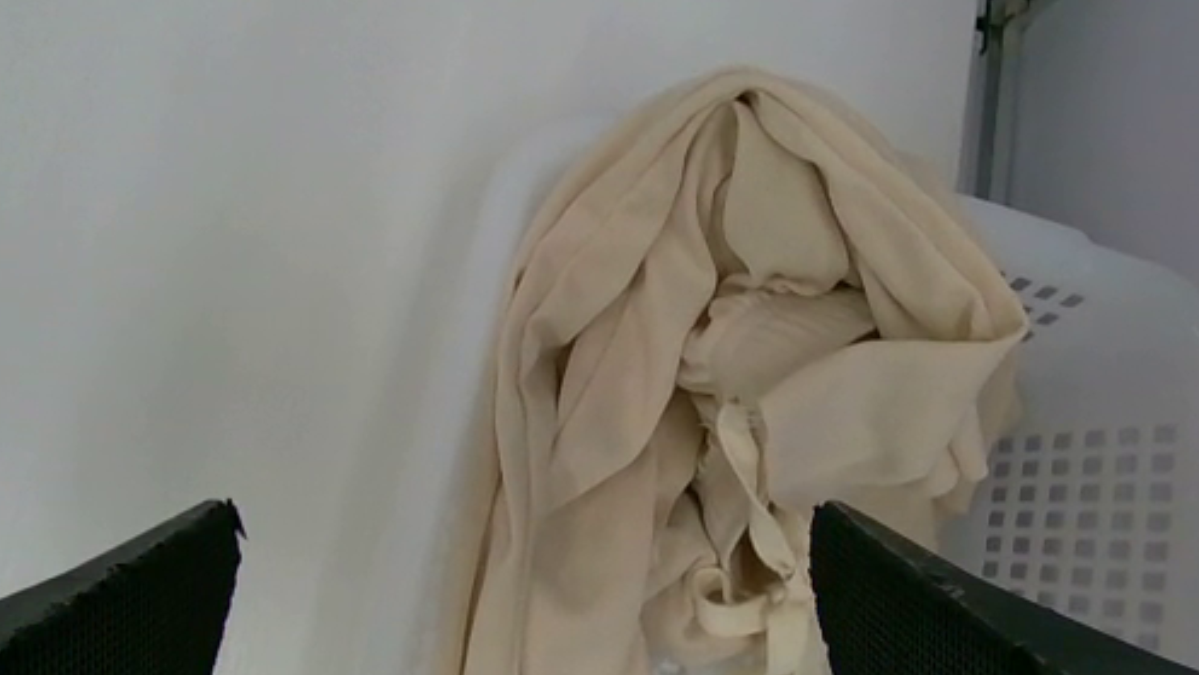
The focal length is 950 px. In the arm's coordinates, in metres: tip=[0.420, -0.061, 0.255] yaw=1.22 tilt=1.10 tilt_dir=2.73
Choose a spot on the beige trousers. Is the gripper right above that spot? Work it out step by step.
Beige trousers: pixel (736, 361)
Spot straight below the gripper: (462, 562)
Error right in the picture ≈ 0.079 m
Error up in the picture ≈ 0.060 m
Picture right, in the arm's axes = (cos(yaw), sin(yaw)) = (cos(1.22), sin(1.22)) = (0.344, 0.939)
Picture up, in the arm's axes = (-sin(yaw), cos(yaw)) = (-0.939, 0.344)
Move = error right × picture right + error up × picture up = 0.079 × (0.344, 0.939) + 0.060 × (-0.939, 0.344) = (-0.029, 0.095) m
Target = tip + move = (0.420, -0.061) + (-0.029, 0.095) = (0.391, 0.034) m
Distance to move = √((-0.029)² + 0.095²) = 0.099 m
Lined up (within 0.02 m)? 0.099 ≥ 0.02, so no
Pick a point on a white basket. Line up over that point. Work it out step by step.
White basket: pixel (1110, 434)
Spot straight below the gripper: (462, 562)
Error right in the picture ≈ 0.240 m
Error up in the picture ≈ 0.051 m
Picture right, in the arm's axes = (cos(yaw), sin(yaw)) = (cos(1.22), sin(1.22)) = (0.344, 0.939)
Picture up, in the arm's axes = (-sin(yaw), cos(yaw)) = (-0.939, 0.344)
Move = error right × picture right + error up × picture up = 0.240 × (0.344, 0.939) + 0.051 × (-0.939, 0.344) = (0.035, 0.243) m
Target = tip + move = (0.420, -0.061) + (0.035, 0.243) = (0.455, 0.182) m
Distance to move = √(0.035² + 0.243²) = 0.246 m
Lined up to begin with (within 0.02 m)? 0.246 ≥ 0.02, so no
